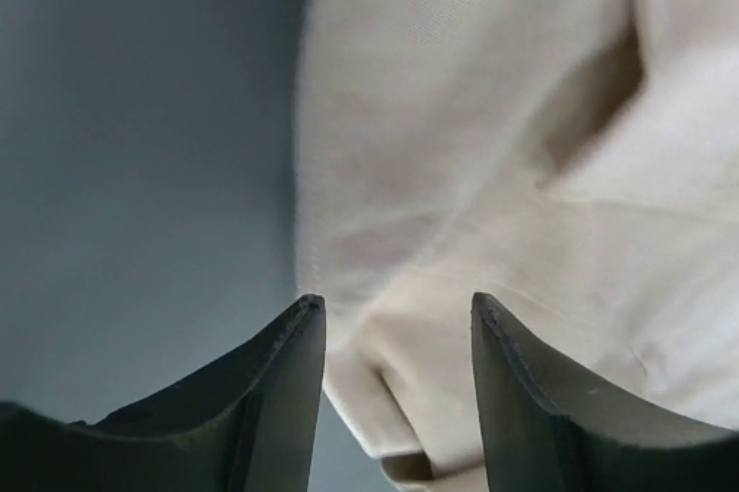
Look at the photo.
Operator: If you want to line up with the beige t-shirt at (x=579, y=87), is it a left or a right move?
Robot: I'd say right.
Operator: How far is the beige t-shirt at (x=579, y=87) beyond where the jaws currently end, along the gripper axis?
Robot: About 0.057 m along the axis.
